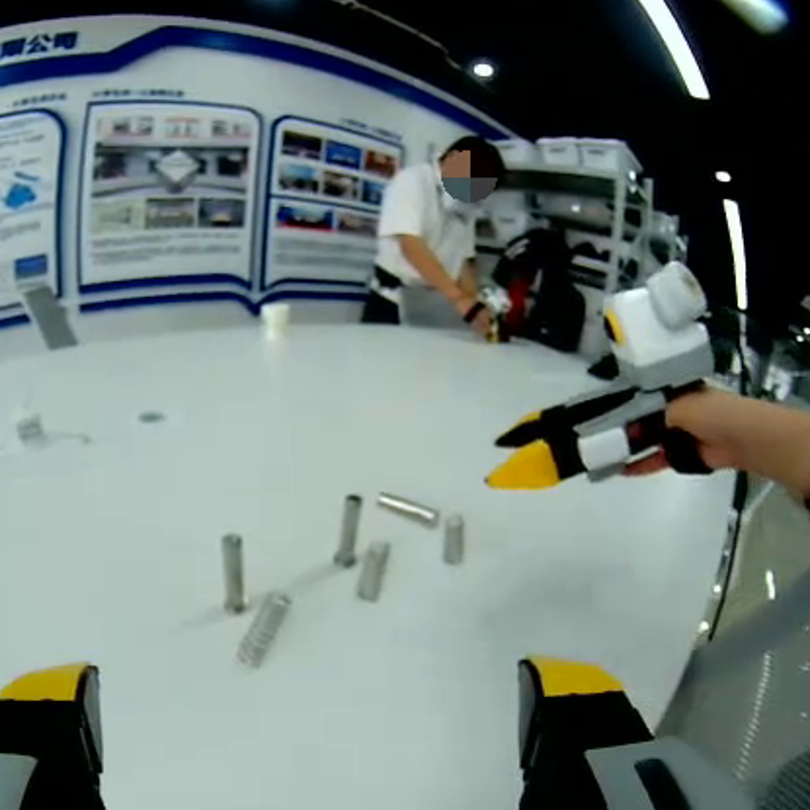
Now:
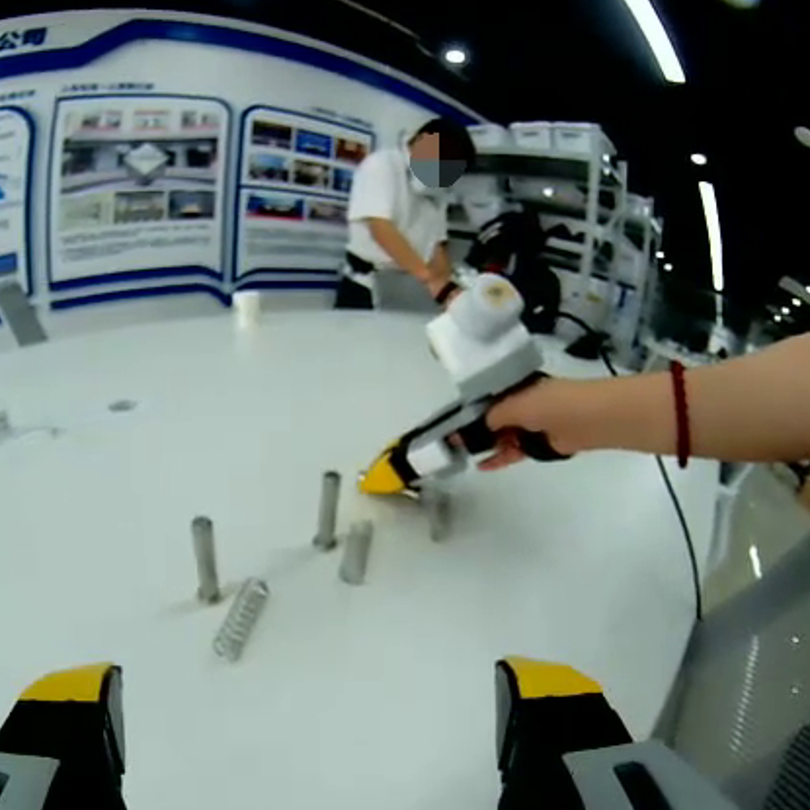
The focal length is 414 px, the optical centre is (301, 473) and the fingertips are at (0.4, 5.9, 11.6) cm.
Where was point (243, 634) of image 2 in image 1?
[265, 643]
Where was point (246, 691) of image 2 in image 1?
[265, 699]
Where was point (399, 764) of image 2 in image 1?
[408, 770]
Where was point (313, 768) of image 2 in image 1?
[324, 770]
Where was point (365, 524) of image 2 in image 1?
[383, 544]
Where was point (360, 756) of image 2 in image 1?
[370, 761]
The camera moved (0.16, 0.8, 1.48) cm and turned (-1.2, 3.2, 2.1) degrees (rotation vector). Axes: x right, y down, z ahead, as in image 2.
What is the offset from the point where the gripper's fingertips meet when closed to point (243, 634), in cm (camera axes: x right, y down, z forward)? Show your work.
Same point in image 1: (265, 643)
Lens distortion: small
Without the rotation = (265, 643) rotated by (1.2, -3.2, -2.1) degrees = (248, 636)
Shift in x = 248 - 243 = 5 px, too small to triangulate
Estimated depth ≈ 21.8 cm
Right of the camera ≈ -3.3 cm
Down from the camera ≈ 9.0 cm
Offset = (right, down, depth) - fingertips = (-3.3, 9.0, 21.8) - (0.4, 5.9, 11.6) = (-3.7, 3.1, 10.2) cm
Would the fingertips close on that exact spot? no
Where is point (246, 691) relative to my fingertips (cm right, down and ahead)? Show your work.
Same point in image 1: (265, 699)
Lens distortion: too large to triangulate
Estimated depth ≈ 18.9 cm
Right of the camera ≈ -2.8 cm
Down from the camera ≈ 11.2 cm
Offset = (right, down, depth) - fingertips = (-2.8, 11.2, 18.9) - (0.4, 5.9, 11.6) = (-3.2, 5.3, 7.3) cm
Would the fingertips close on that exact spot? no
